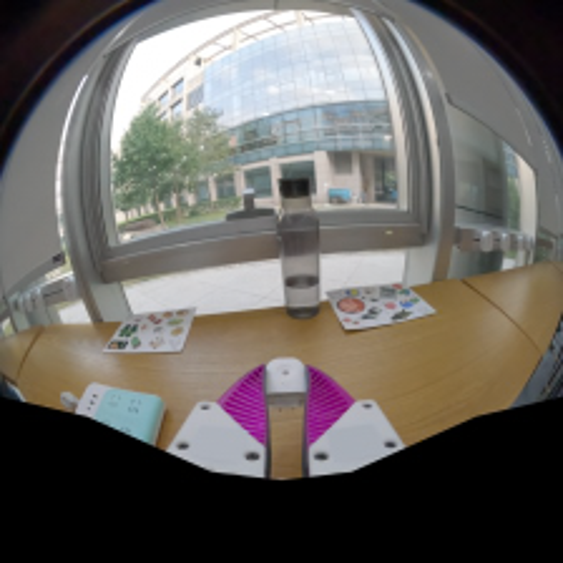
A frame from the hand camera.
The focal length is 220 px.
From the lens, the bottle is about 34.9 centimetres away.
Width-wise, the bottle comes in at 6.4 centimetres.
